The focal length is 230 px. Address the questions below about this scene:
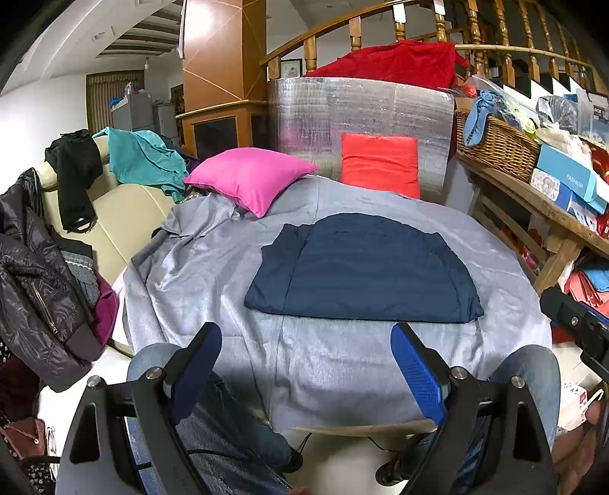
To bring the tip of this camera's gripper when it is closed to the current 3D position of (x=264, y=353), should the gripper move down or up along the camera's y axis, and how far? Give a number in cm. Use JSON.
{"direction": "down", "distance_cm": 12.7}

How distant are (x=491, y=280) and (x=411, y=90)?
99.9 cm

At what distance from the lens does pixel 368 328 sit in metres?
0.41

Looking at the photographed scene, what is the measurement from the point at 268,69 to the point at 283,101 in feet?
0.86

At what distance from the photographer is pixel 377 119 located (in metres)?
1.03

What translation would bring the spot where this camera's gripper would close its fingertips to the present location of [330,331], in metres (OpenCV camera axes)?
(0.048, 0.095, 0.282)

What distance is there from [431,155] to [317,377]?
122.0 cm

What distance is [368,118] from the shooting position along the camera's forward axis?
40.82 inches

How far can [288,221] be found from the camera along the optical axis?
769mm

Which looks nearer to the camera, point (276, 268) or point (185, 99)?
point (276, 268)

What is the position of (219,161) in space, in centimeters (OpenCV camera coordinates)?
(-31.8, -37.3, 78.2)

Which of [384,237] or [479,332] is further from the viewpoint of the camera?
[384,237]

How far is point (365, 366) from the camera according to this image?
0.36m

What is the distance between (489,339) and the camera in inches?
13.42

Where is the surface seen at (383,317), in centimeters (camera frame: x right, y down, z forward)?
(14.6, 10.4, 40.4)

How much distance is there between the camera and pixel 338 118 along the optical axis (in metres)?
1.08

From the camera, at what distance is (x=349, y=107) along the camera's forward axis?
102.2 centimetres

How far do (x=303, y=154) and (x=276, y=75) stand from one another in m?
0.52

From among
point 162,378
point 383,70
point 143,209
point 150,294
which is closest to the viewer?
point 162,378

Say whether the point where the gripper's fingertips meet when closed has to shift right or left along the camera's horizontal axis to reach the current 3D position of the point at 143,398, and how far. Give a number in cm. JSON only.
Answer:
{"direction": "left", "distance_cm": 5.3}

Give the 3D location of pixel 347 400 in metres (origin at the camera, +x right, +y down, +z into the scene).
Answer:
(0.074, 0.241, 0.347)

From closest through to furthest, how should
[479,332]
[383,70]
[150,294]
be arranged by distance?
[479,332] → [150,294] → [383,70]

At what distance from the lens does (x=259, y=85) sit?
3.331ft

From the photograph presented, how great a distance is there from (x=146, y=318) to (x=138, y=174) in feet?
2.04

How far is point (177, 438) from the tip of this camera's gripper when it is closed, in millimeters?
94

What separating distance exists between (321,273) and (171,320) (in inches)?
13.05

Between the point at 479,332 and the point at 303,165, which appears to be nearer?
the point at 479,332
